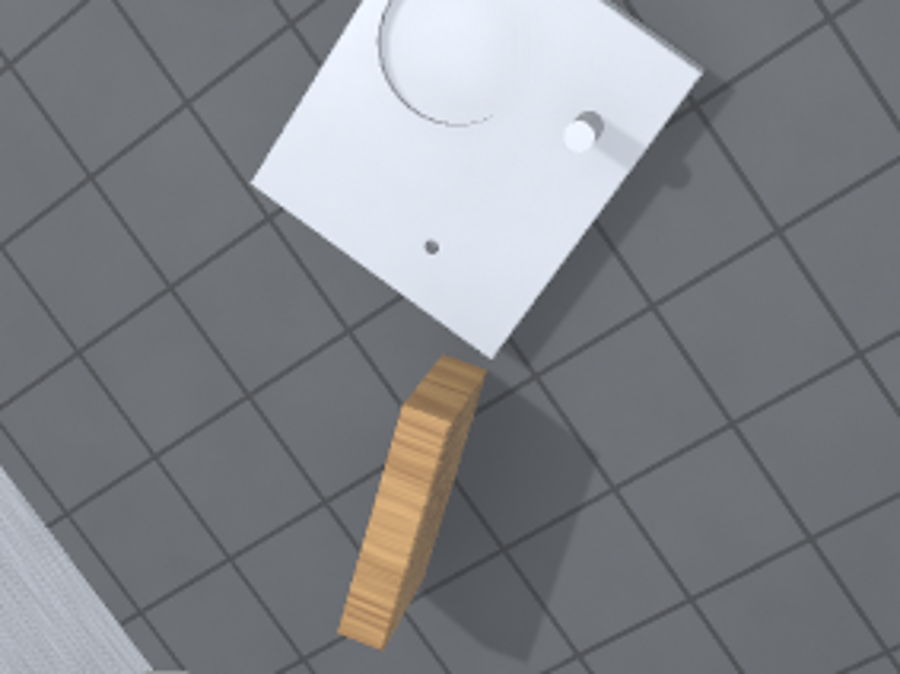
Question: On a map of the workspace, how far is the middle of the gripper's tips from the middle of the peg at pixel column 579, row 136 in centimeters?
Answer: 3.7

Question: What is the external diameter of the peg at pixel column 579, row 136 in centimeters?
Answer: 0.8

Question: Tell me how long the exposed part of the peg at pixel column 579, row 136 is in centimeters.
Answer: 1.8

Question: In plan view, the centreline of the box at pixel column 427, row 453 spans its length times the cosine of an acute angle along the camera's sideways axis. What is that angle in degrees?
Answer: 74

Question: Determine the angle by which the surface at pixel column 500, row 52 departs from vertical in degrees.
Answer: 90

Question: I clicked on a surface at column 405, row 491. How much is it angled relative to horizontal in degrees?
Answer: 0

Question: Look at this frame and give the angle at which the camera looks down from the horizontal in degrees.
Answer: 66

